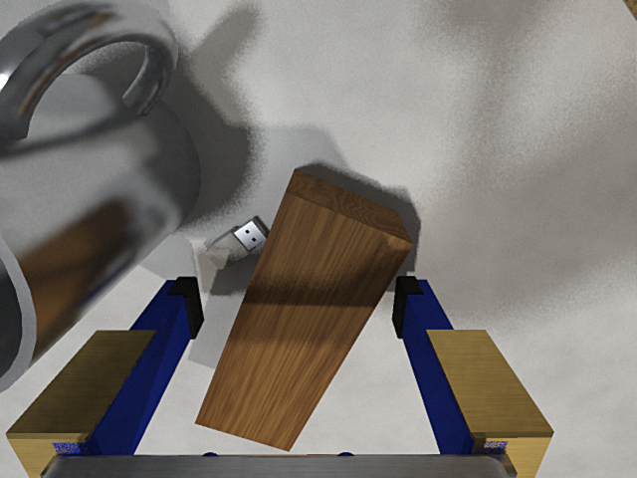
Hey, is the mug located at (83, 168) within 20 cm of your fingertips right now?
Yes
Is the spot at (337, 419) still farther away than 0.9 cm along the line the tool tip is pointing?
Yes
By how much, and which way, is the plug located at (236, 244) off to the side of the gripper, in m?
0.031 m to the left
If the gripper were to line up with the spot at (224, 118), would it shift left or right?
Left
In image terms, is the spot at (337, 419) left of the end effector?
No
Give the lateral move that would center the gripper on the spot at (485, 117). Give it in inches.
3.3 in to the right
